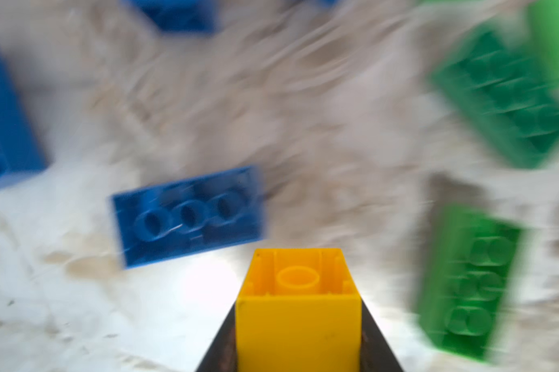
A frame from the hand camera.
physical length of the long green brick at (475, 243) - 2.5 in
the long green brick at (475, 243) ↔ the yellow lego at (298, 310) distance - 4.1 in
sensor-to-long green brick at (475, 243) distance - 5.0 in
